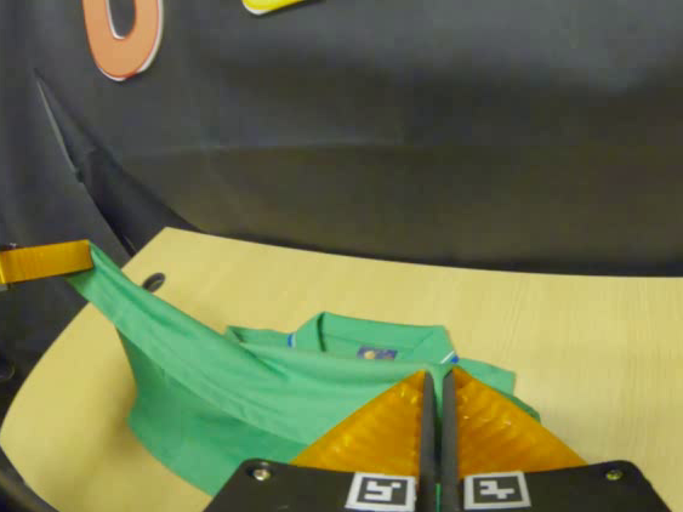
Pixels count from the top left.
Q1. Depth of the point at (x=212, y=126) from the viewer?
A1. 46.8 cm

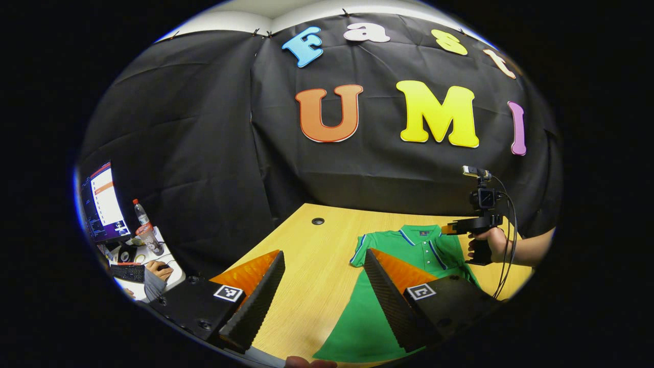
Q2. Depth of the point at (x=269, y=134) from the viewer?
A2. 69.1 cm

